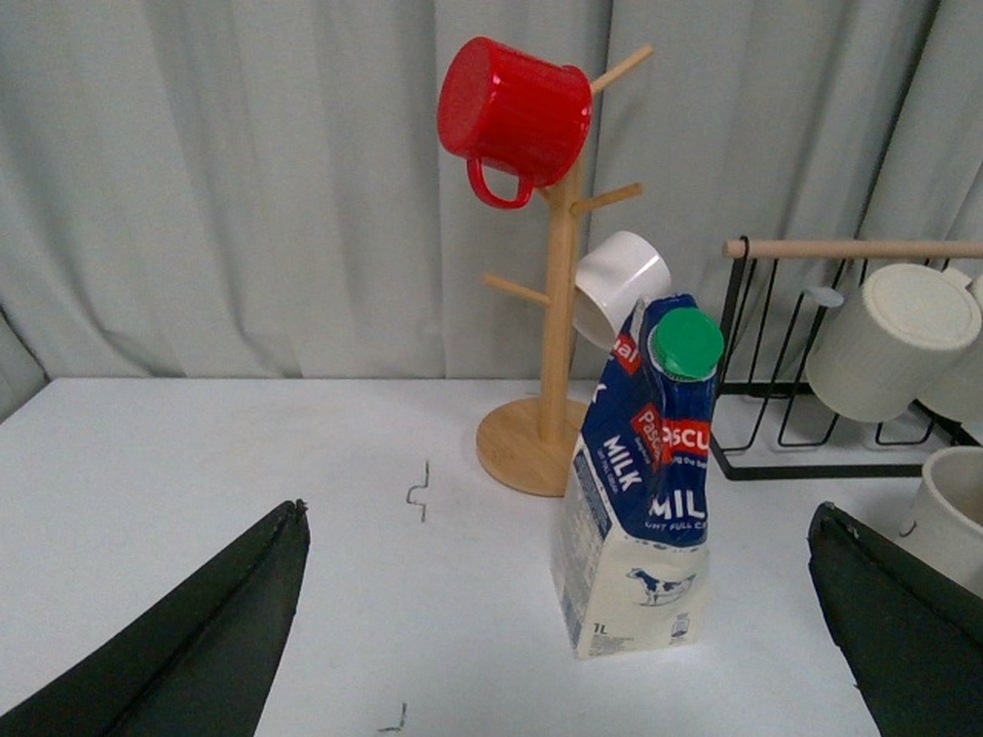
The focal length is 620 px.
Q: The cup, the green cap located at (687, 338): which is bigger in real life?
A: the cup
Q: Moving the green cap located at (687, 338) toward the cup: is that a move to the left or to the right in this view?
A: left
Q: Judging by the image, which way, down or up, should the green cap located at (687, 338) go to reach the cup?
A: up
